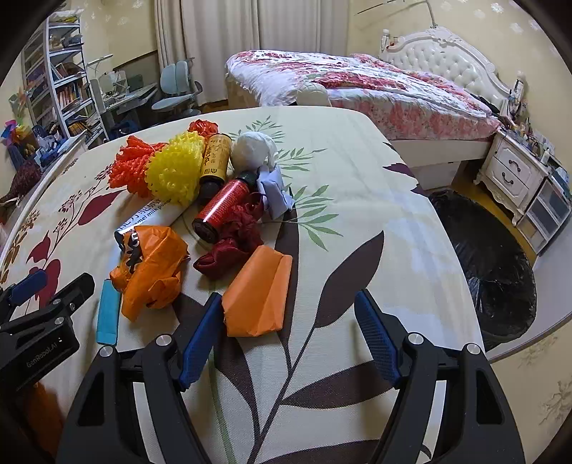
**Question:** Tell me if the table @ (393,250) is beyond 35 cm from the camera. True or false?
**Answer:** False.

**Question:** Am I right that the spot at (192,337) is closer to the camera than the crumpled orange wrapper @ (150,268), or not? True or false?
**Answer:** True.

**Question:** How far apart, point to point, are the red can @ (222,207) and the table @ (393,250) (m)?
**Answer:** 0.134 m.

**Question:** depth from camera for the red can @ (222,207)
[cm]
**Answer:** 15.5 cm.

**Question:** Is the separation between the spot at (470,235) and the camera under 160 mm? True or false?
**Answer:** False.

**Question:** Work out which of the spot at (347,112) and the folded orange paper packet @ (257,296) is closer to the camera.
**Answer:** The folded orange paper packet @ (257,296).

